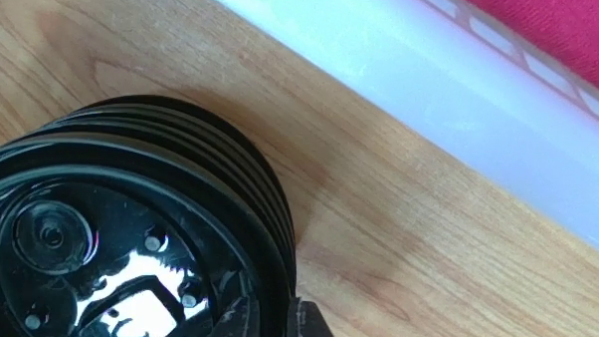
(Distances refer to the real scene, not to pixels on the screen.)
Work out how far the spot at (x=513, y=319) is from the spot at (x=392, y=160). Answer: 2.6 inches
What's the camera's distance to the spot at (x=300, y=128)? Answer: 7.8 inches
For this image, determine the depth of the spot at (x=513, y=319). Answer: 8.1 inches
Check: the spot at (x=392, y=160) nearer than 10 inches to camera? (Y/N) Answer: Y
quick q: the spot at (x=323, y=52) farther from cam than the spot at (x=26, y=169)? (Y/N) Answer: N
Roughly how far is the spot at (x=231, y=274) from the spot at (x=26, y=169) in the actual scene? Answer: 2.1 inches
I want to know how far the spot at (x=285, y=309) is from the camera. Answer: 5.8 inches
